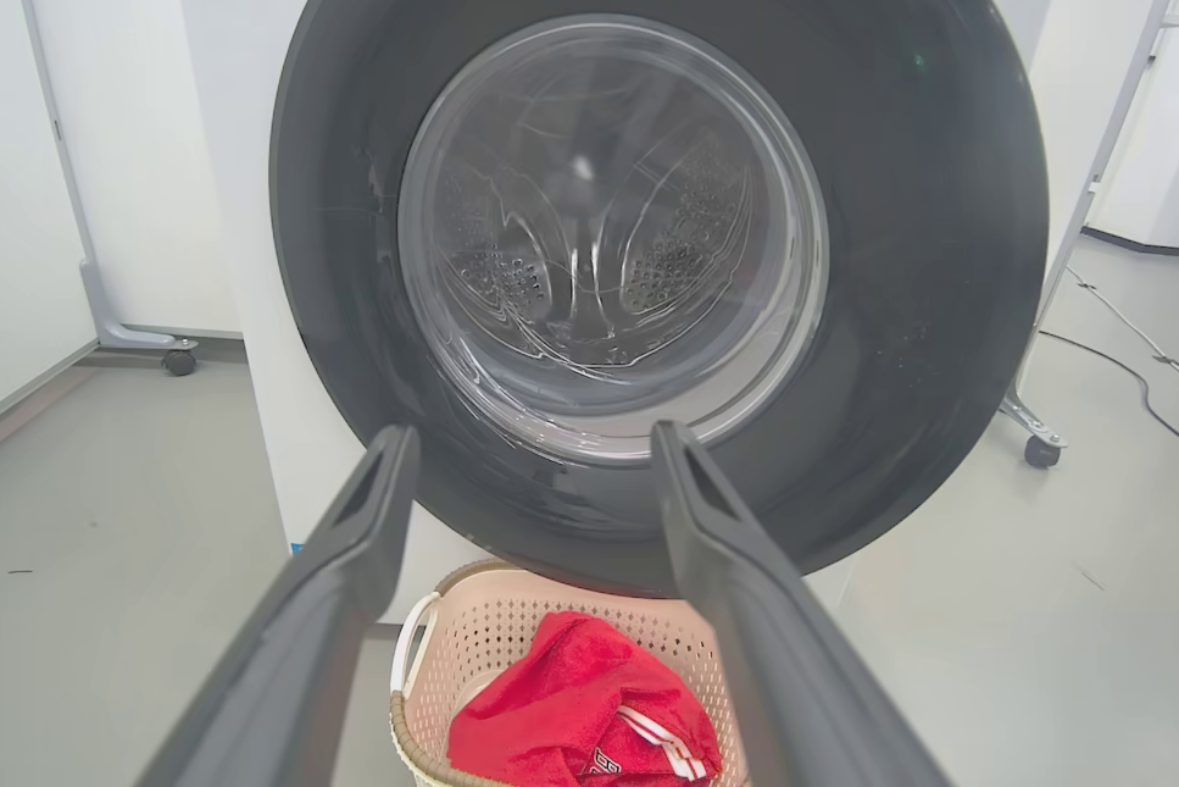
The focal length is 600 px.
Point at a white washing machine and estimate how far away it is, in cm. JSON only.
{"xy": [537, 272], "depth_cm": 50.8}
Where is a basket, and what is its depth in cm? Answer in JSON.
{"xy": [488, 605], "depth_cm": 55.8}
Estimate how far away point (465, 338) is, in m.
0.50
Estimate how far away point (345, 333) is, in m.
0.47
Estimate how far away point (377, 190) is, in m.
0.45
